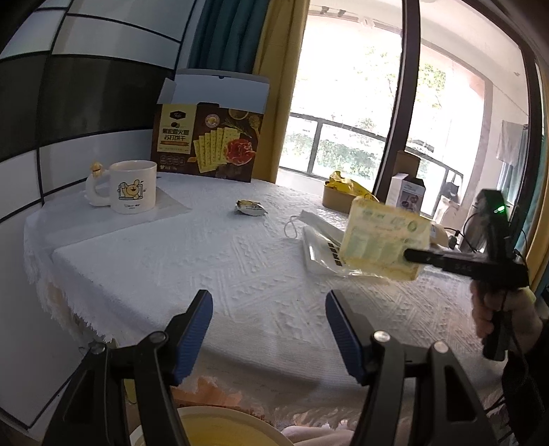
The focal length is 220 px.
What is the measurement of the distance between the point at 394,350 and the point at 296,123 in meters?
2.402

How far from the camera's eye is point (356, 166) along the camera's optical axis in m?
2.162

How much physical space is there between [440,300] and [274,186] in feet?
1.801

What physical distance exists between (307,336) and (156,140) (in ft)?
2.123

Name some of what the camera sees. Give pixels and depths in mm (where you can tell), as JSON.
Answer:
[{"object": "opened cracker box", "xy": [215, 141], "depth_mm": 588}, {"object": "yellow bin", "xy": [229, 431]}, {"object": "mug", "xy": [133, 187], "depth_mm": 316}, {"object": "small crumpled wrapper", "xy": [251, 208], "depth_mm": 427}]

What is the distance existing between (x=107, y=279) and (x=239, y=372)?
0.177 m

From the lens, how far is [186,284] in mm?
222

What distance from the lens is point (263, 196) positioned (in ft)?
1.851

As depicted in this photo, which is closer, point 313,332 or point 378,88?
point 313,332

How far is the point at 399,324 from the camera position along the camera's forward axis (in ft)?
0.723

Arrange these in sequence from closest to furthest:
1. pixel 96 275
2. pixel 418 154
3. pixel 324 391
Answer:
pixel 324 391
pixel 96 275
pixel 418 154

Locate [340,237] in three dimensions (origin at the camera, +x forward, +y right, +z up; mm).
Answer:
(360, 113, -24)

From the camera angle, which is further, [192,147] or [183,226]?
[192,147]

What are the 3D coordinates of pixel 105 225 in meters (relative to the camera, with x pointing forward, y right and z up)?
(0.277, -0.274, 0.001)

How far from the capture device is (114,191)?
0.306 metres

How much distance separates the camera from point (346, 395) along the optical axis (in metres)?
0.143

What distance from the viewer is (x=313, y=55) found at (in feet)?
5.869

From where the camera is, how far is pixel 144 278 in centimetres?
21.1
